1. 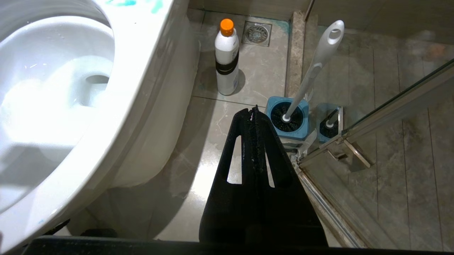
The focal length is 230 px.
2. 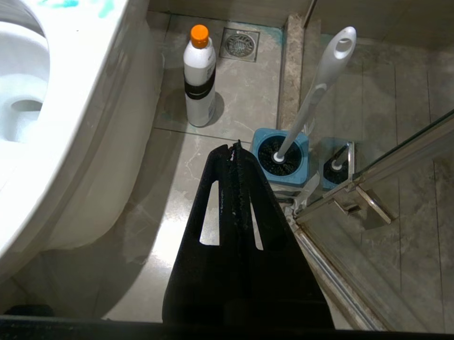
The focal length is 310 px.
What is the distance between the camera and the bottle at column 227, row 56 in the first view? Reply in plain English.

Around 56.7 cm.

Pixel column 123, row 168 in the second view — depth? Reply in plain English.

Depth: 61.9 cm.

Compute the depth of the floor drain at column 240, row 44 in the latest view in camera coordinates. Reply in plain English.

It's about 85.0 cm away.

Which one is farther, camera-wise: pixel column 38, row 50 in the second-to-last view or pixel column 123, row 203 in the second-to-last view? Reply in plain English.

Pixel column 123, row 203 in the second-to-last view is farther.

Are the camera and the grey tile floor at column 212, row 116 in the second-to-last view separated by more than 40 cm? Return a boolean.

true

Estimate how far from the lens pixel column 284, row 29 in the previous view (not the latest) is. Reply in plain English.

Maybe 85.4 cm.

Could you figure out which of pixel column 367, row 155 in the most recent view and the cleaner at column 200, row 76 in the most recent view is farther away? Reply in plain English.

The cleaner at column 200, row 76 in the most recent view.

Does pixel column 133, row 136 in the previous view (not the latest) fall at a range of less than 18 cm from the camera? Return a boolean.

false

